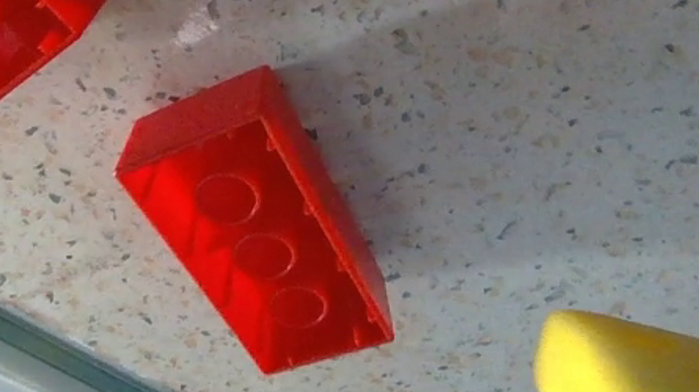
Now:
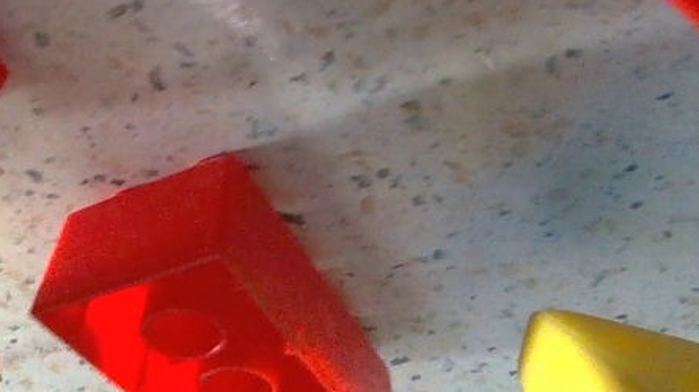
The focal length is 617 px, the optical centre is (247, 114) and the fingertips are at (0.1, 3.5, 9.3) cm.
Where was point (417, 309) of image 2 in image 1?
[406, 223]
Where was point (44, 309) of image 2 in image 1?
[123, 170]
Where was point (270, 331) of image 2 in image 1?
[295, 193]
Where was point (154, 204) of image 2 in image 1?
[206, 103]
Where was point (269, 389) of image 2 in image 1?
[290, 257]
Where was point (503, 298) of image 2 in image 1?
[475, 212]
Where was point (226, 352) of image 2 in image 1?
[259, 217]
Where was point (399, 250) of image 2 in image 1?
[392, 163]
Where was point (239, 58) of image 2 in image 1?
out of view
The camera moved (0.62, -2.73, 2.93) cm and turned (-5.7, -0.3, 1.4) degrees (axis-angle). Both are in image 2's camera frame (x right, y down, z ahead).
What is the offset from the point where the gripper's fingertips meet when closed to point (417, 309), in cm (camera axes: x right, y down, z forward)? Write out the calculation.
In image 1: (406, 223)
Lens distortion: small
With the camera's turn undone = (406, 223) rotated by (5.7, 0.3, -1.4) degrees = (409, 157)
Shift in y = 157 − 309 = -152 px
Pixels from centre = 157 − 114 = 43 px
Depth = (focal length × move down − pixels from centre × move ahead) ÷ shift = (617 × (-2.73) − 43 × 2.93) ÷ (-152) = (-1684.41 − 125.99) ÷ (-152) = -1810.4 ÷ (-152) = 11.9 cm
Right of the camera = (x − centre x) × depth ÷ focal length = (417 − 247) × 11.9 ÷ 617 = 3.3 cm
Down from the camera = (y − centre y) × depth ÷ focal length = (309 − 114) × 11.9 ÷ 617 = 3.8 cm
Offset = (right, down, depth) − fingertips = (3.3, 3.8, 11.9) − (0.1, 3.5, 9.3) = (3.2, 0.3, 2.6) cm
Between the fingers? no
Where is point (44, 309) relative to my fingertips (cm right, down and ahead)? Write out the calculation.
In image 1: (123, 170)
Lens distortion: small
With the camera's turn undone = (123, 170) rotated by (5.7, 0.3, -1.4) degrees = (128, 111)
Shift in y = 111 − 309 = -198 px
Pixels from centre = 111 − 114 = -3 px
Depth = (focal length × move down − pixels from centre × move ahead) ÷ shift = (617 × (-2.73) − (-3) × 2.93) ÷ (-198) = (-1684.41 − (-8.79)) ÷ (-198) = -1675.62 ÷ (-198) = 8.5 cm
Right of the camera = (x − centre x) × depth ÷ focal length = (44 − 247) × 8.5 ÷ 617 = -2.8 cm
Down from the camera = (y − centre y) × depth ÷ focal length = (309 − 114) × 8.5 ÷ 617 = 2.7 cm
Offset = (right, down, depth) − fingertips = (-2.8, 2.7, 8.5) − (0.1, 3.5, 9.3) = (-2.9, -0.8, -0.8) cm
Between the fingers? maybe
